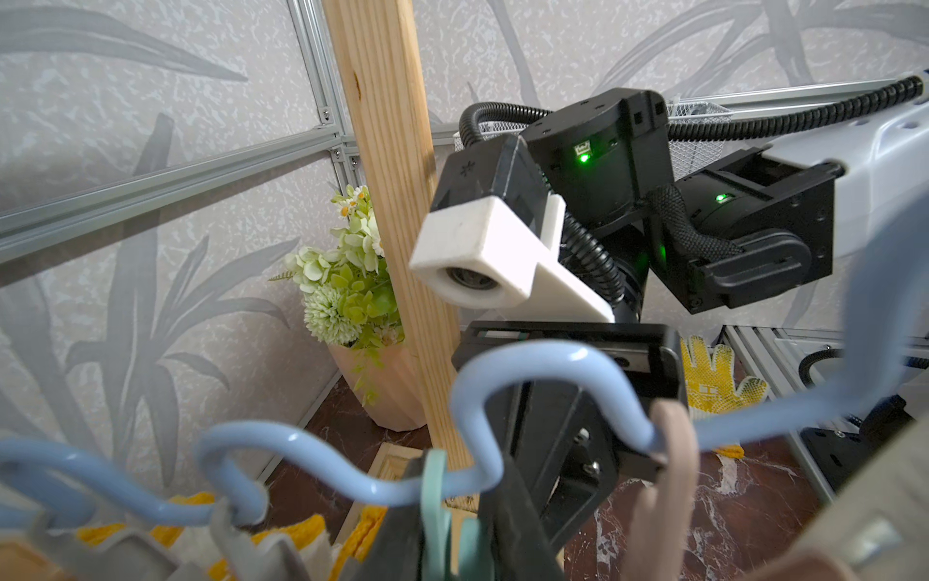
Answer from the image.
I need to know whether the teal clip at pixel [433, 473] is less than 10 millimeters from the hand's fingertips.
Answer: no
